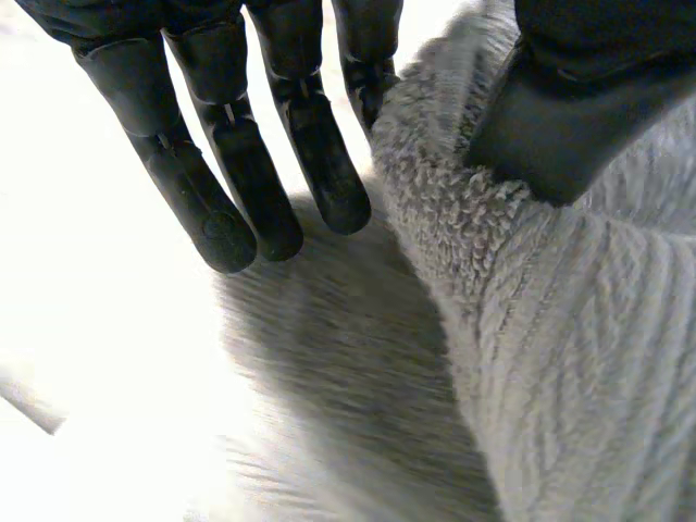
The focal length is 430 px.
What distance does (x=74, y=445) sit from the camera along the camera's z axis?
458 millimetres

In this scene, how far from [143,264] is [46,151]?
0.171 metres

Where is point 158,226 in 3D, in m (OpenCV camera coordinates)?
(-0.248, -0.049, 0.553)

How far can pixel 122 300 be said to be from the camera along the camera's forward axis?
0.561 m

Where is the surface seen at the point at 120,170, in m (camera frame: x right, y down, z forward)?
(-0.285, -0.118, 0.528)

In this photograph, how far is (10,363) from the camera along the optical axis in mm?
542

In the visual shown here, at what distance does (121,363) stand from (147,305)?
0.091m

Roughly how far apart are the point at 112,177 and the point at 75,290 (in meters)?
0.154

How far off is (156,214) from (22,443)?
0.320 m

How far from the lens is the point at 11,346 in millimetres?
538

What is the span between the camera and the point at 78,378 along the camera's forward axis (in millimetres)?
568

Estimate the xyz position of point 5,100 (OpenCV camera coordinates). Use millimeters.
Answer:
(-392, -187, 483)

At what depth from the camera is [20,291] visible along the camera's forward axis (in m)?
0.528

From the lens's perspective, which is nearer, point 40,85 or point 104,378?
point 40,85

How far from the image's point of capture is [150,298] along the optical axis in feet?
1.872

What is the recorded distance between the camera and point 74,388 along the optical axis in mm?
569

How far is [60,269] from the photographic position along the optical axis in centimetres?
53.4

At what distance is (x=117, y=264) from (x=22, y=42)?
269mm
